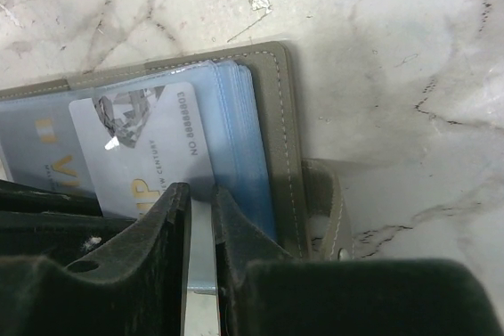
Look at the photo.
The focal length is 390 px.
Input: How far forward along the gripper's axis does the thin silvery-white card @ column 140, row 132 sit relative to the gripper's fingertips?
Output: I'd say 2.1 cm.
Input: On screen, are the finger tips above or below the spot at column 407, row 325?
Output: In the 2D image, the finger tips are above the spot at column 407, row 325.
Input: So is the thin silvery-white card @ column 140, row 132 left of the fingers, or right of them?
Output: That's left.
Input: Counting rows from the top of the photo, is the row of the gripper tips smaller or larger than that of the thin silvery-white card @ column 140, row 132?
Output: The row number is larger for the gripper tips.
